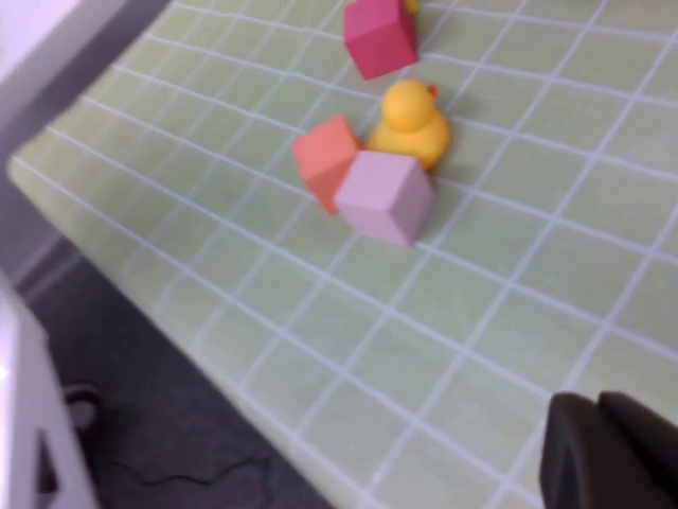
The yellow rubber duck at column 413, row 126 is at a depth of 14.0 inches.
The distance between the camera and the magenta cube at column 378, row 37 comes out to 16.4 inches.
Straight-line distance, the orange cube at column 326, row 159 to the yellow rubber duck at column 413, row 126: 2.0 inches.
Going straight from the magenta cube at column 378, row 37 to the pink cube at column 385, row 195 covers 5.6 inches.
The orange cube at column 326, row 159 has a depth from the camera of 14.4 inches.
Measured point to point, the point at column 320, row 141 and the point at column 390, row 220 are 3.0 inches apart.
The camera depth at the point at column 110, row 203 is 19.1 inches.
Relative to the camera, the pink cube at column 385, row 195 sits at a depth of 12.9 inches.
